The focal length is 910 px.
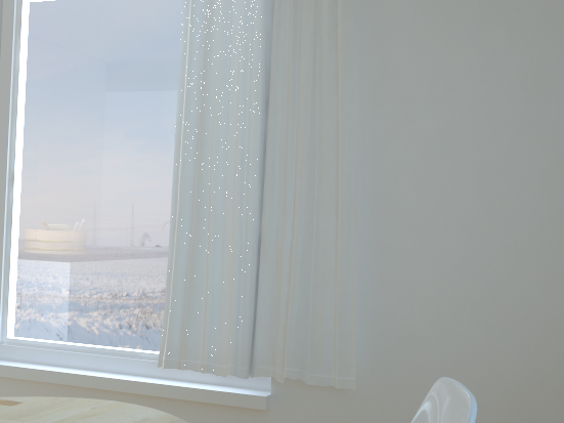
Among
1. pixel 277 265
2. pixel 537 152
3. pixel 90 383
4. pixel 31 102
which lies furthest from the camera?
pixel 31 102

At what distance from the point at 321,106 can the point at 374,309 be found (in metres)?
0.75

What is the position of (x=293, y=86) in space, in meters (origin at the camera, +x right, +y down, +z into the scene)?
(0.04, -0.46, 3.31)

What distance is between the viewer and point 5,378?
12.5 ft

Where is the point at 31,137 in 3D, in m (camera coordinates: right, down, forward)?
(-1.10, -0.32, 3.90)

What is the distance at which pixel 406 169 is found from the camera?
324 centimetres

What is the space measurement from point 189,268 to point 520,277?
117 centimetres

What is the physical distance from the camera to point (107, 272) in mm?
3750

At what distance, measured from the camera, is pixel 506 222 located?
3.13m

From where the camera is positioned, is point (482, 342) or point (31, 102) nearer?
point (482, 342)

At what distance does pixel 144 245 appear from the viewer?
3.69 meters

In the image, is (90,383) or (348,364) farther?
(90,383)

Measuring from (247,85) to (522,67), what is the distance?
3.19 ft

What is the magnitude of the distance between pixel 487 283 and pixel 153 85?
1.54m

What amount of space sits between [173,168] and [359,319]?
92 cm

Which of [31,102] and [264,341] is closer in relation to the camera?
[264,341]

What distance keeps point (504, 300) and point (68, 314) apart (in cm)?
179

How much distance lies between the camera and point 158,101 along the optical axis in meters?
3.69

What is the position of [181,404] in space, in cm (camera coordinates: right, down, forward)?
(-39, 74, 352)

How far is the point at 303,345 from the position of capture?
3.25m

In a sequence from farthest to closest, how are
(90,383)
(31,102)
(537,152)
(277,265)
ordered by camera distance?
(31,102) → (90,383) → (277,265) → (537,152)

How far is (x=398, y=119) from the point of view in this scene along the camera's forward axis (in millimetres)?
3254

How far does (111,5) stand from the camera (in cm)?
377
